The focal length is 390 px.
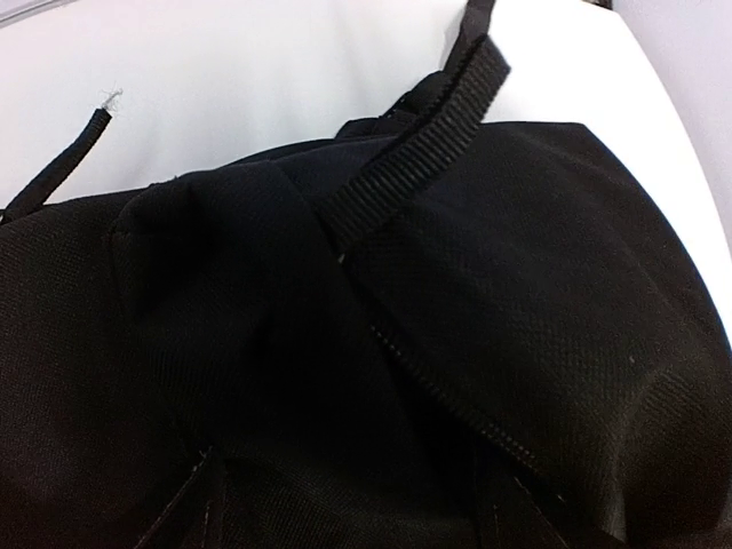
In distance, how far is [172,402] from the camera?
0.268 feet

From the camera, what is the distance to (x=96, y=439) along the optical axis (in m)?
0.077

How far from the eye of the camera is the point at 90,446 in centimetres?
7.5

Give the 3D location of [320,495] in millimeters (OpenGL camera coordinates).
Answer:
(-8, -52, -78)

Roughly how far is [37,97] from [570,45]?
1.571 feet

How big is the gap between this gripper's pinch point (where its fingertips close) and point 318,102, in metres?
0.214

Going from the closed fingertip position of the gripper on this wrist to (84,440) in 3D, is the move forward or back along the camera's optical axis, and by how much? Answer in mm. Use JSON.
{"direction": "back", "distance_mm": 19}

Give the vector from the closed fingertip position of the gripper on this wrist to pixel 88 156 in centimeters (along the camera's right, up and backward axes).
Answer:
(-16.8, 12.1, -10.4)

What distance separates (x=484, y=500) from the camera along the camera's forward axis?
75mm

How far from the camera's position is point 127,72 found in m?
0.215

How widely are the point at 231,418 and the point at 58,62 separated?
30.1 centimetres

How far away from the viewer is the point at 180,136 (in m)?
0.212

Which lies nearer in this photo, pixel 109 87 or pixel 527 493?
pixel 527 493

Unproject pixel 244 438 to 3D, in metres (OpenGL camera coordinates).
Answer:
(-0.025, -0.039, -0.080)

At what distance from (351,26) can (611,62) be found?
0.983 ft

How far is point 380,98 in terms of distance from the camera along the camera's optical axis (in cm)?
24.5

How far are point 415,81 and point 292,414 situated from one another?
247 millimetres

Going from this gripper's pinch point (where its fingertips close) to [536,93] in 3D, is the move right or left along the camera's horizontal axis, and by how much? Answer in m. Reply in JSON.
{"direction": "right", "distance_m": 0.151}

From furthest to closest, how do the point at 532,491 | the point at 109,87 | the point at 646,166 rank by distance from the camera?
the point at 646,166, the point at 109,87, the point at 532,491

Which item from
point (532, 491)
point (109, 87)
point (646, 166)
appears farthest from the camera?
point (646, 166)

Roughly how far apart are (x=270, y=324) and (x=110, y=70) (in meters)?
0.255

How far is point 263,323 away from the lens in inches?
3.13

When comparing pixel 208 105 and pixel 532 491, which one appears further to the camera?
pixel 208 105

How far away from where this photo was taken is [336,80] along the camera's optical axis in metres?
0.242

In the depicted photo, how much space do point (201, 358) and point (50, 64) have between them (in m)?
0.292

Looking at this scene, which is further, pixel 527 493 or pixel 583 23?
pixel 583 23

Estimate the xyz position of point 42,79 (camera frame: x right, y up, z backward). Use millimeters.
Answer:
(-234, 140, -201)
